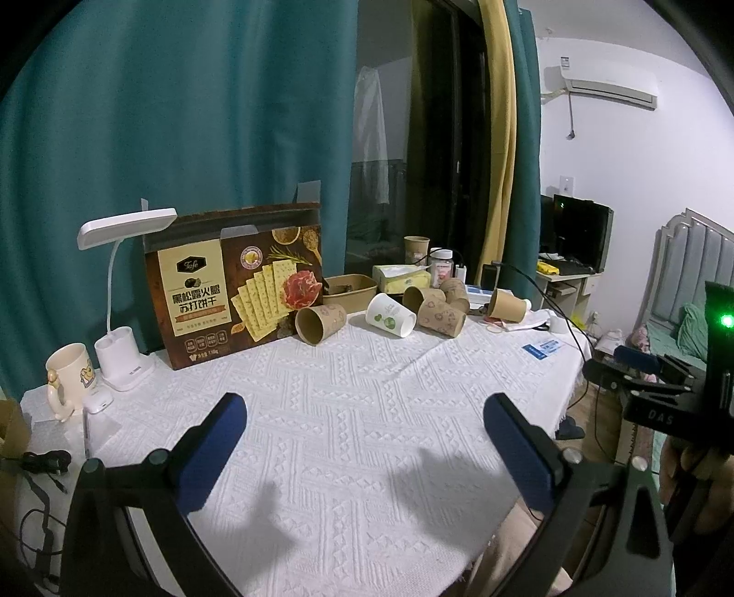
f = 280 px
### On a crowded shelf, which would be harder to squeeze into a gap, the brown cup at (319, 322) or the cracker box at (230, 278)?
the cracker box

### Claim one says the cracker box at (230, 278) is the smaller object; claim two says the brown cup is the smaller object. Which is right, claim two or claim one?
claim two

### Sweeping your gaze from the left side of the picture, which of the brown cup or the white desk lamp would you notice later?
the brown cup

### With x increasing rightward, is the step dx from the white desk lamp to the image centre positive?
yes

